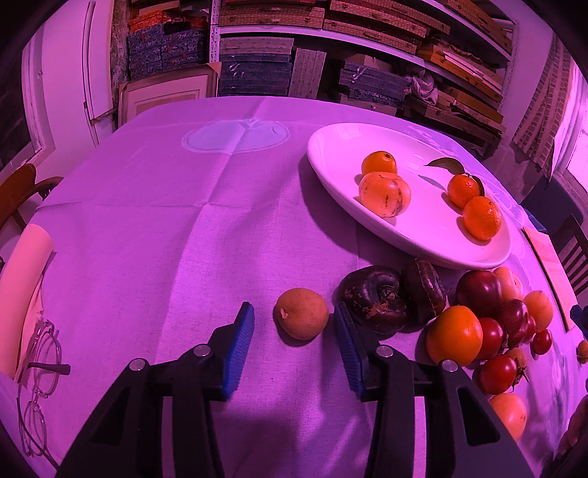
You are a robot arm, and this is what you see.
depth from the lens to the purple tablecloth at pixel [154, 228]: 162 millimeters.
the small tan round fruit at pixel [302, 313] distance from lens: 109 millimeters.
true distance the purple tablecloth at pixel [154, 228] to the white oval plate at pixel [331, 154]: 193 millimeters.
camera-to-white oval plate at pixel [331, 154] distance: 233 millimeters.
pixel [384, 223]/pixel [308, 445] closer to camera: Pixel [308, 445].
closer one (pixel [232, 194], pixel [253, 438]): Pixel [253, 438].
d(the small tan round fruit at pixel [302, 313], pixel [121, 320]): 118 millimeters.
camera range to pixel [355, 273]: 130 millimeters.
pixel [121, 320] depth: 110 millimeters.
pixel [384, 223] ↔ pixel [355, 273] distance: 41 millimeters.
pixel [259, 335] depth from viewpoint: 120 millimeters.
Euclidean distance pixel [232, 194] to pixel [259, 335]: 132 millimeters.
